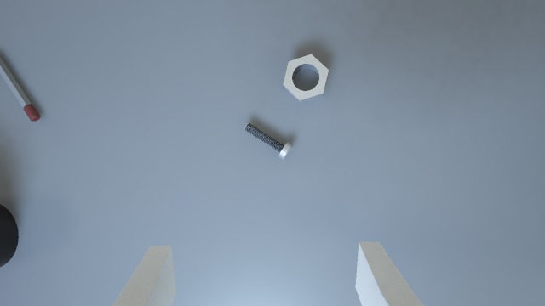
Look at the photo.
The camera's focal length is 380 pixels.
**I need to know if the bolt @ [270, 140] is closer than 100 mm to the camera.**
No

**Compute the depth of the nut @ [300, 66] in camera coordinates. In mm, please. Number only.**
241

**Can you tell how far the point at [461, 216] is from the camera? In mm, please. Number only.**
236

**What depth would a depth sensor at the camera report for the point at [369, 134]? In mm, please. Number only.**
244

